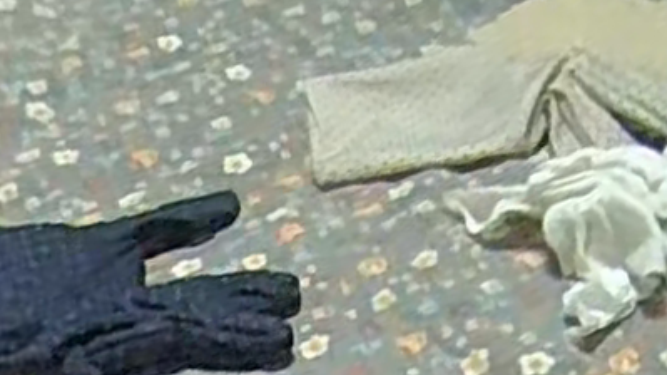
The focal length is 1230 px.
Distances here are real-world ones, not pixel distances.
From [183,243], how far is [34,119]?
0.434 feet

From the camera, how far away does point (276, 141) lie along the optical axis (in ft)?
1.874

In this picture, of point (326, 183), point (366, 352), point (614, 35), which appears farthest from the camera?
point (614, 35)

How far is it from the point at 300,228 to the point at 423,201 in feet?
0.173

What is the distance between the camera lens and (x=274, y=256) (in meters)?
0.504

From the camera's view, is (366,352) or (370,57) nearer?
(366,352)

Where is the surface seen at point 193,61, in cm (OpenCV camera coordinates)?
(-6.9, -6.3, 63.7)

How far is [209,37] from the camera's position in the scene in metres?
0.656

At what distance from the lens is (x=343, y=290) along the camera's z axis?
1.580ft

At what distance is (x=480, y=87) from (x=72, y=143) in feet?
0.628

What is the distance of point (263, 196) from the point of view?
1.787ft

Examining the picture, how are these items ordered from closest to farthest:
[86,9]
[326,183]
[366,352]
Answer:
[366,352]
[326,183]
[86,9]

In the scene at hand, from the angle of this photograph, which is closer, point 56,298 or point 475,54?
point 56,298

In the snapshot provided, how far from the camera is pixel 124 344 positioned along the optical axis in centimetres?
45.0

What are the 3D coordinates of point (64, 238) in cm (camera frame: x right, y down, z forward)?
(-10.7, 2.1, 51.3)

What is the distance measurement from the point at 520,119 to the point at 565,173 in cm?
6.6

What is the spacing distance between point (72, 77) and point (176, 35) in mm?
59

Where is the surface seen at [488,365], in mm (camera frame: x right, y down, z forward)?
(56, 65, 442)

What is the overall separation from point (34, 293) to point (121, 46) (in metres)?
0.202

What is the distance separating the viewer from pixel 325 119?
1.897 feet

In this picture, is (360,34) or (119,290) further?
(360,34)

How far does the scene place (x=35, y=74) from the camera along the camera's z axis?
2.065ft

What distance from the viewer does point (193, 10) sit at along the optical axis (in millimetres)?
674
